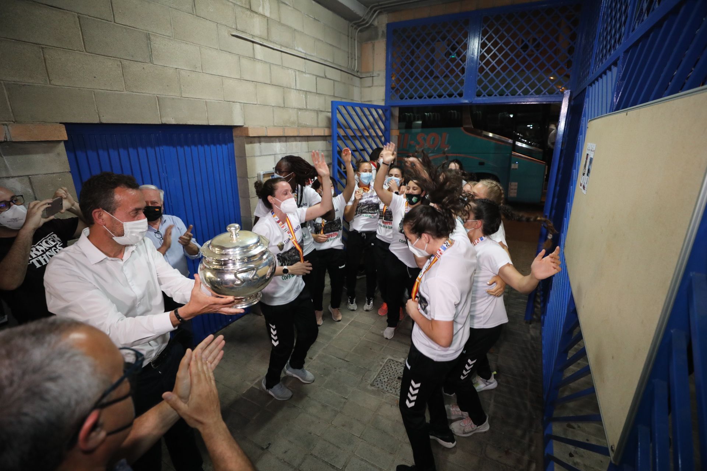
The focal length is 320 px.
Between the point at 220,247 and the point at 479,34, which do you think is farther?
the point at 479,34

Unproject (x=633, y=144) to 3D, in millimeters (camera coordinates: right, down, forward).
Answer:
(1152, -373, 1309)

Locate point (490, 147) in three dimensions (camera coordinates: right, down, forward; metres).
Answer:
(3.47, -2.24, 8.04)

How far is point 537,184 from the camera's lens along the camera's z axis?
838cm

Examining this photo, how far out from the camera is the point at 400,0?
534 cm

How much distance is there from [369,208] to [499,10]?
156 inches

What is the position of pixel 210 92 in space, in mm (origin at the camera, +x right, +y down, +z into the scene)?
(-1509, -1505, 3348)

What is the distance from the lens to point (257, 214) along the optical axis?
301 centimetres

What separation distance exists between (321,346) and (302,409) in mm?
864

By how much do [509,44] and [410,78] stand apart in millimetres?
1741

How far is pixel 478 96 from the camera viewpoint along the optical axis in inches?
223

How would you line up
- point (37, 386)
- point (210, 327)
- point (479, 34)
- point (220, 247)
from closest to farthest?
1. point (37, 386)
2. point (220, 247)
3. point (210, 327)
4. point (479, 34)

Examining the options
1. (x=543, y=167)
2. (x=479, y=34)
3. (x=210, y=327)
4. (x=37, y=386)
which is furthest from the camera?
(x=543, y=167)

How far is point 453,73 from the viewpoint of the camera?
19.3 feet

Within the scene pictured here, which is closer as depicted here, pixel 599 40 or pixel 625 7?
pixel 625 7

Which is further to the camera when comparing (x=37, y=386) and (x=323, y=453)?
(x=323, y=453)

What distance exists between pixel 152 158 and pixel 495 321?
3.34 m

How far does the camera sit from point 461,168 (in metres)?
4.84

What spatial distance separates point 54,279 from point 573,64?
6477mm

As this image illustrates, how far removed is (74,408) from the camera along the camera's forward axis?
29.7 inches

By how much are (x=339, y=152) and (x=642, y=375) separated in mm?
5109

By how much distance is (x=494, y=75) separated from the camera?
5707mm

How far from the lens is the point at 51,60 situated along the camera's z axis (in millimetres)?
2234
